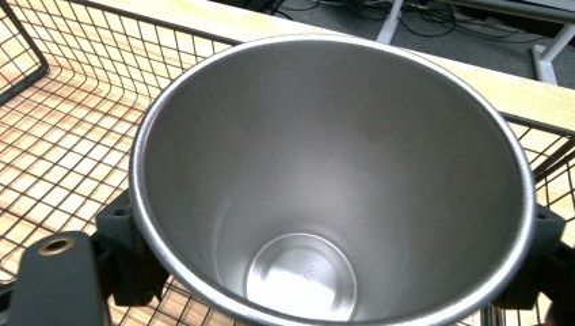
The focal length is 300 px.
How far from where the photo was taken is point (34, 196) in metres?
0.183

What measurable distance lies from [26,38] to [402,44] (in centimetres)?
150.8

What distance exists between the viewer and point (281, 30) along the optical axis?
0.308m

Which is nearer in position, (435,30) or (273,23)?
(273,23)

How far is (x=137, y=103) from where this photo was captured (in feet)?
0.770

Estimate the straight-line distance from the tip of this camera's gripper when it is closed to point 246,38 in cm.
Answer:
23.2

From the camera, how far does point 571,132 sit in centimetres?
13.2

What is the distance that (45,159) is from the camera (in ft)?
0.651

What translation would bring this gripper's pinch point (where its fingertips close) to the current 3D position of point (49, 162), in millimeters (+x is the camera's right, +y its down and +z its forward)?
(-170, -7, 86)

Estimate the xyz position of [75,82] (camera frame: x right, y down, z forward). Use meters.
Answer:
(-0.178, -0.068, 0.246)

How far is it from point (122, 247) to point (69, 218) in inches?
5.52

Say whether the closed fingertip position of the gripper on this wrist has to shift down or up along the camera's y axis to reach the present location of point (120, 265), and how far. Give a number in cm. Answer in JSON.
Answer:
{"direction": "down", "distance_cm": 1.8}

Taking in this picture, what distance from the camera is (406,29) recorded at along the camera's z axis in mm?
1523

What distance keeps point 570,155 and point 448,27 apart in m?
1.730

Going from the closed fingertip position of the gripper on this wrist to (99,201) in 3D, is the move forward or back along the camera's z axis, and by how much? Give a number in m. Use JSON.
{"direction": "forward", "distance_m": 0.070}

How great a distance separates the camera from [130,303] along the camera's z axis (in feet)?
0.247

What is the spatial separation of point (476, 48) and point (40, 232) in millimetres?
1772

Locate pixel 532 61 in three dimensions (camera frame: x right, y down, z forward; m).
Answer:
(1.165, -0.479, 1.389)

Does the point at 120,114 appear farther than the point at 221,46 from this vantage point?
No

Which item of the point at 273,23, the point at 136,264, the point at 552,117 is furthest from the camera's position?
the point at 273,23

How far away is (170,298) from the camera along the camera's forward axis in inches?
6.00

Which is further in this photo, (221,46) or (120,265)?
(221,46)

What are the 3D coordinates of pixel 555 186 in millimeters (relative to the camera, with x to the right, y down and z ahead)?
(190, 17, 207)

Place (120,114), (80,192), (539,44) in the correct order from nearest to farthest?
(80,192)
(120,114)
(539,44)

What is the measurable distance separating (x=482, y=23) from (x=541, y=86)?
1.690m

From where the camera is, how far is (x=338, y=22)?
5.132 ft

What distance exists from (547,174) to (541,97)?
0.531ft
